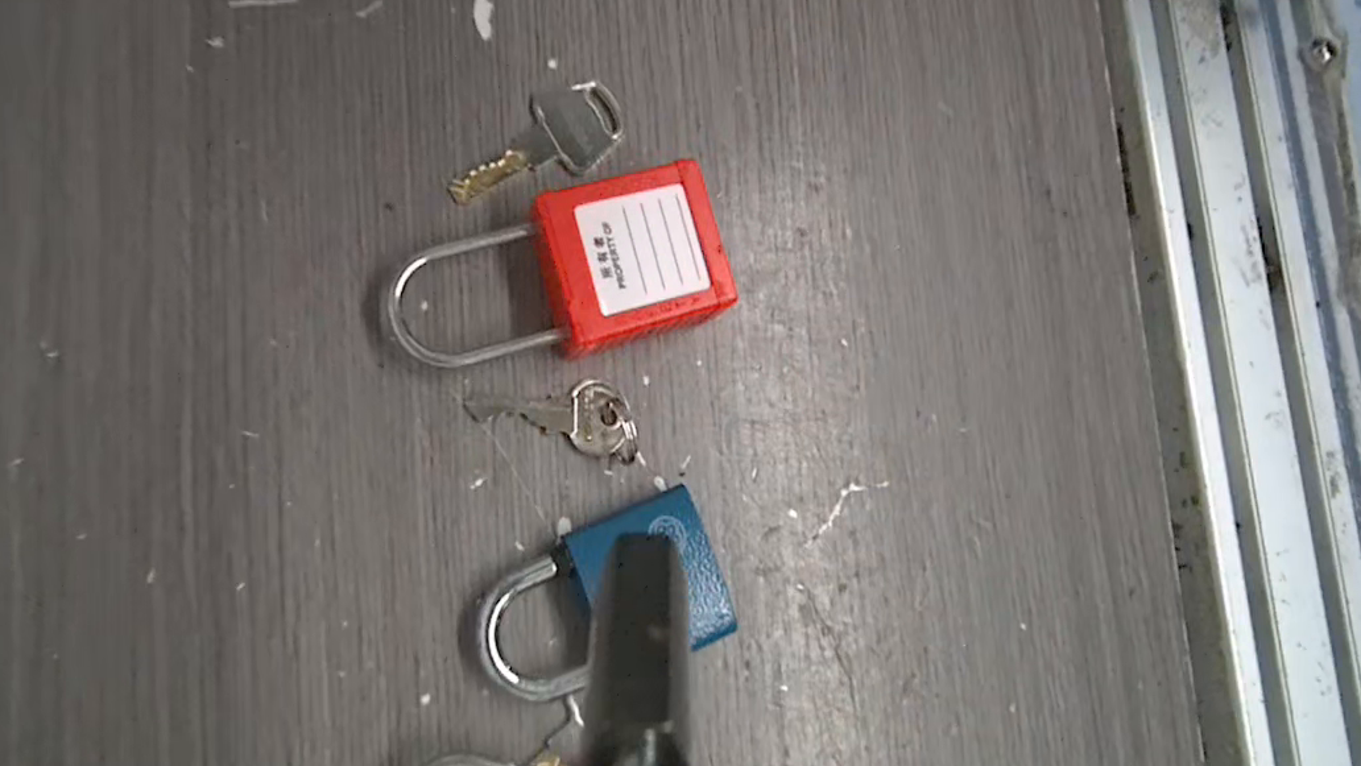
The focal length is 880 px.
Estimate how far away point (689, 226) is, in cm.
22.9
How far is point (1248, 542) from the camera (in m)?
0.286
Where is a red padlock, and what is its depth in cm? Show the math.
Position in the image: (624, 235)
Opposite edges: (387, 323), (718, 230)
Apparent size = √((718 − 387)² + (323 − 230)²) = 344 px
Physical size ≈ 8.8 cm
Depth = focal length × physical size ÷ apparent size = 880 × 8.8 ÷ 344 = 22.5 cm
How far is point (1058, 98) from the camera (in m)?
0.292
